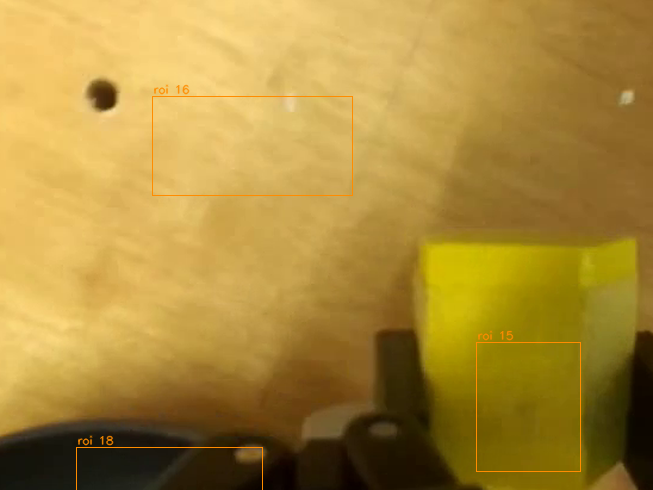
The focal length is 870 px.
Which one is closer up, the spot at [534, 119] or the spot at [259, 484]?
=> The spot at [259, 484]
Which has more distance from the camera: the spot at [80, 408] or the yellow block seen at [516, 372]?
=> The spot at [80, 408]
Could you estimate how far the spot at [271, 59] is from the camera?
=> 26.6 centimetres
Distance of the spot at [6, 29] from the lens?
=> 26.8 centimetres
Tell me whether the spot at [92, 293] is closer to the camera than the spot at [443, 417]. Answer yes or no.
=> No
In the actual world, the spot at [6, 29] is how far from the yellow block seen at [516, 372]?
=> 19.4 centimetres
